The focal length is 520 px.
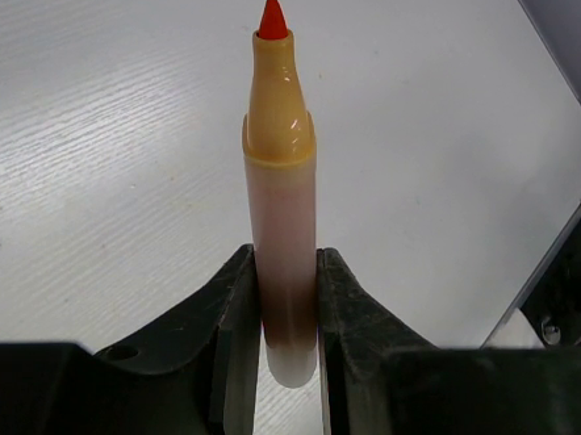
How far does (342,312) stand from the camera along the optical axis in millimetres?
95

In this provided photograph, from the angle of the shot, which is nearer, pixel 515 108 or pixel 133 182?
pixel 133 182

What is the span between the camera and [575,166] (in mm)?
636

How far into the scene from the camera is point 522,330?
19.64 inches

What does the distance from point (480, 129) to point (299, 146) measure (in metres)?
0.506

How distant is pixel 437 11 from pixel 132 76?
0.370 metres

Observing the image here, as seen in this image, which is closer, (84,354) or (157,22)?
(84,354)

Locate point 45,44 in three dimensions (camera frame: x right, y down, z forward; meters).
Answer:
(-0.160, -0.113, 0.335)

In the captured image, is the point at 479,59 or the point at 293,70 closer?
the point at 293,70

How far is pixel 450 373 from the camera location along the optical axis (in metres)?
0.034

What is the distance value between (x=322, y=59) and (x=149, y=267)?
24.4cm

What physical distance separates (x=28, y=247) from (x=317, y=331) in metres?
0.267

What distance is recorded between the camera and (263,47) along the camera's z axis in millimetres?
88

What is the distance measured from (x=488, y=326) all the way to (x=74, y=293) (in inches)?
14.26

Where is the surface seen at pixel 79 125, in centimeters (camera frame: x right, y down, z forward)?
(-13.6, -5.9, 33.4)

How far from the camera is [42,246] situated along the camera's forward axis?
30.6cm

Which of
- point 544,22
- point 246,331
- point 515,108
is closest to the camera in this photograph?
point 246,331

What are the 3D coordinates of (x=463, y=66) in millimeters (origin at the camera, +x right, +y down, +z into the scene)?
(194, -170, 564)

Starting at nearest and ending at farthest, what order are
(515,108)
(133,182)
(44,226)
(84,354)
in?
1. (84,354)
2. (44,226)
3. (133,182)
4. (515,108)

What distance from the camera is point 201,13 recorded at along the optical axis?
0.402m

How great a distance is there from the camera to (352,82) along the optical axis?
18.45 inches

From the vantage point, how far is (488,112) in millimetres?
566
